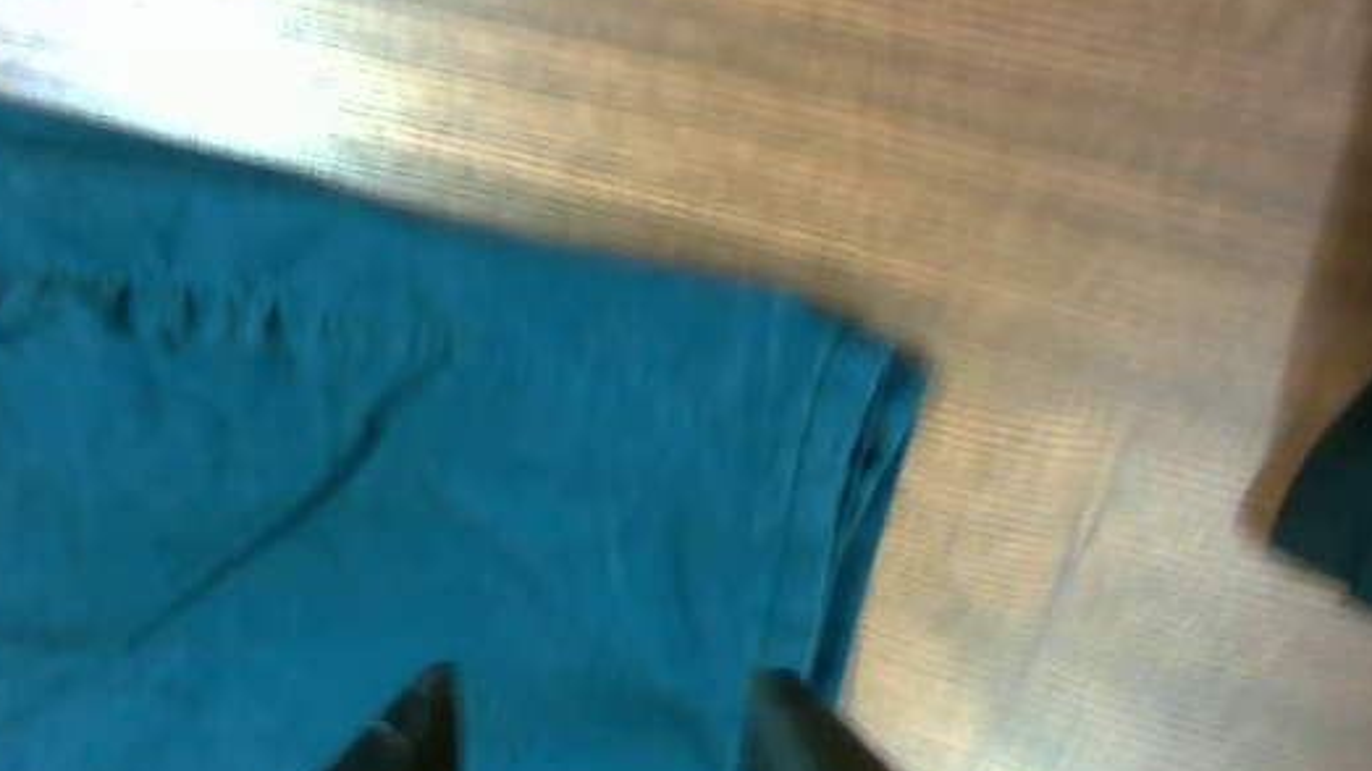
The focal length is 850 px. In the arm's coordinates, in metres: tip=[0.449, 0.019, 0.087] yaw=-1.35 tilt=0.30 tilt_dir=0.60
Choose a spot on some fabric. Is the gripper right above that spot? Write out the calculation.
Fabric: pixel (261, 444)
Where the gripper would land: (674, 485)
Gap right in the image ≈ -0.098 m
Gap up in the image ≈ 0.007 m
Image right, in the arm's axes = (cos(yaw), sin(yaw)) = (cos(-1.35), sin(-1.35)) = (0.219, -0.976)
Image up, in the arm's axes = (-sin(yaw), cos(yaw)) = (0.976, 0.219)
Move = gap right × image right + gap up × image up = -0.098 × (0.219, -0.976) + 0.007 × (0.976, 0.219) = (-0.015, 0.097) m
New position = tip + move = (0.449, 0.019) + (-0.015, 0.097) = (0.434, 0.116) m
Length of the move = √((-0.015)² + 0.097²) = 0.098 m
Lined up (within 0.02 m)? 0.098 ≥ 0.02, so no
